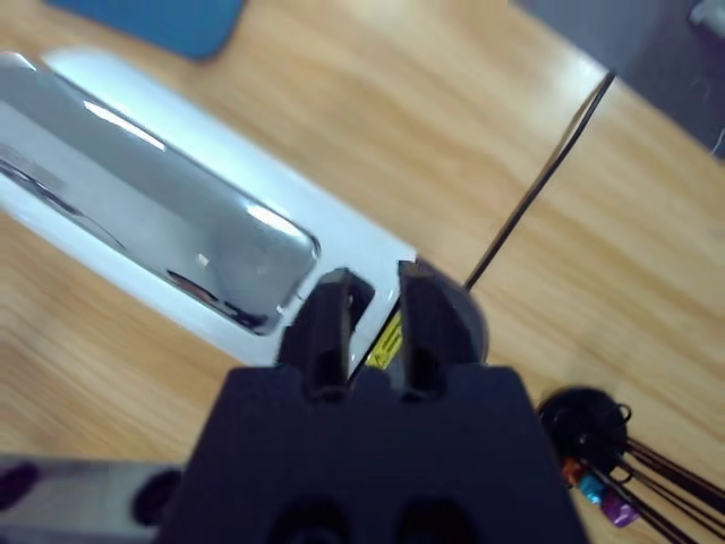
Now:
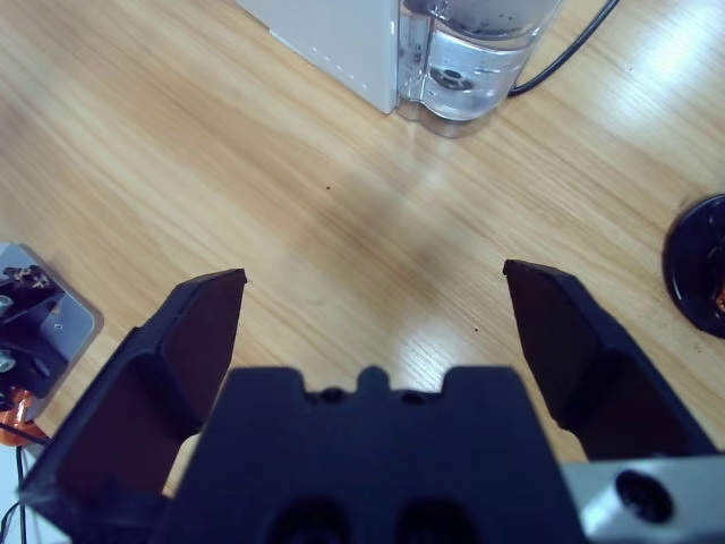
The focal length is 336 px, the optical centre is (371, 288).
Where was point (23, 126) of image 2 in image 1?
[33, 369]
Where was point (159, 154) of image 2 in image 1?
[160, 390]
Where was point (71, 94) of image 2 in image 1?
[73, 342]
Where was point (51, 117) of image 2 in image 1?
[59, 362]
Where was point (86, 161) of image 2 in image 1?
[99, 399]
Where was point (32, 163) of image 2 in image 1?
[50, 401]
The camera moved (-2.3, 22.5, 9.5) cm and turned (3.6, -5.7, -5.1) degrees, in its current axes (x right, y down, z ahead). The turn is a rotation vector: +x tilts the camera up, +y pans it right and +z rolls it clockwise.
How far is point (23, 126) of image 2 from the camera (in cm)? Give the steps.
Same point in image 1: (33, 369)
Lens distortion: too large to triangulate
Depth ≈ 28.8 cm
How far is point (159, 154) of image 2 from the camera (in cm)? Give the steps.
Same point in image 1: (160, 390)
Lens distortion: small
With the camera's turn undone = (160, 390) rotated by (-3.6, 5.7, 5.1) degrees = (192, 390)
Shift in y = 390 - 154 = 236 px
Pixels from centre = 390 - 288 = 102 px
Depth = (focal length · move down - pixels from centre · move ahead) / shift = (336 · 22.5 - 102 · 9.5) / 236 = (7560 - 969) / 236 = 6591 / 236 = 27.9 cm
